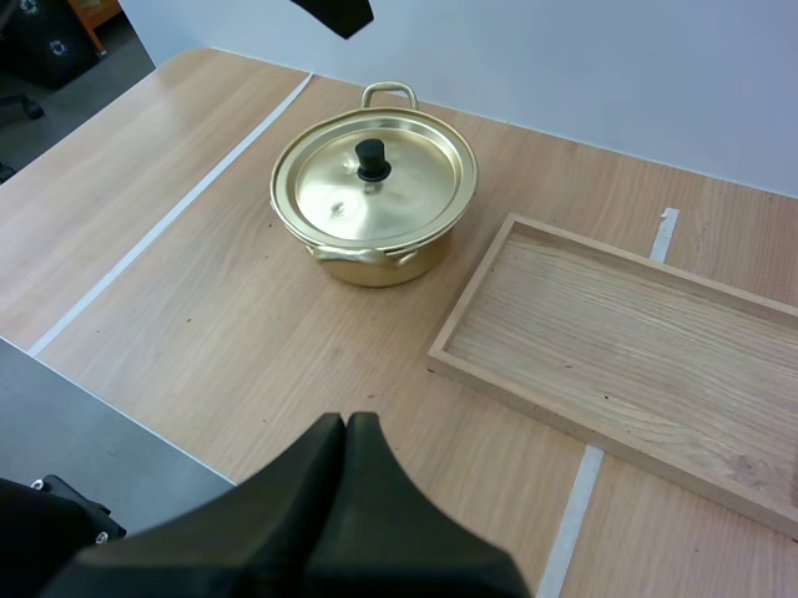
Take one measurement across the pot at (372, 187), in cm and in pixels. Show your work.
True size ≈ 16.6 cm
Edges: (321, 123), (442, 257)
Size in the image = √((442 − 321)² + (257 − 123)²) = 181 px
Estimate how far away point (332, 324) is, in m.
0.406
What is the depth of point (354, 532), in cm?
6.1
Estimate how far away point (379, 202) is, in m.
0.376
